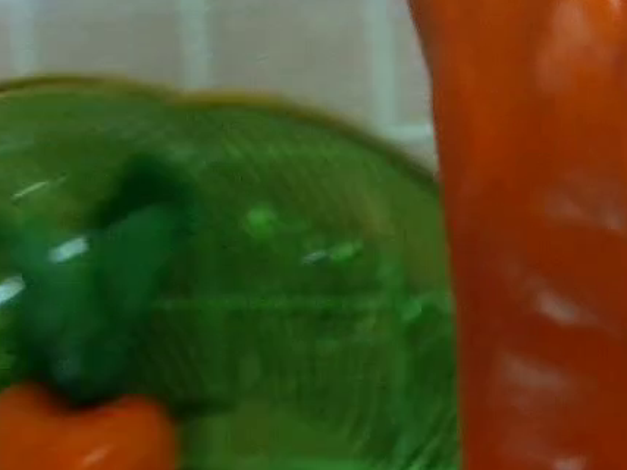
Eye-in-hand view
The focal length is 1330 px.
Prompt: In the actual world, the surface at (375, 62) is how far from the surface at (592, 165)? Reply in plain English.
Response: Taking depth into account, the surface at (375, 62) and the surface at (592, 165) are 17.8 cm apart.

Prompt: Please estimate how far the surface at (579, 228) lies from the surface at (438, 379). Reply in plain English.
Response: The surface at (438, 379) lies at a distance from the surface at (579, 228) of about 16.5 cm.

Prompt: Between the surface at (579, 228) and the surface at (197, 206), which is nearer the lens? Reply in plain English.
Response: Between the surface at (579, 228) and the surface at (197, 206), the nearer to the camera turns out to be the surface at (579, 228).

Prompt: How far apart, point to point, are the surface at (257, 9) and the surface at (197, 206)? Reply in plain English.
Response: The surface at (257, 9) and the surface at (197, 206) sit about 4.1 cm from each other.

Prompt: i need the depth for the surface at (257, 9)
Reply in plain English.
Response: Along the camera's viewing axis, the surface at (257, 9) is 27.5 cm out.

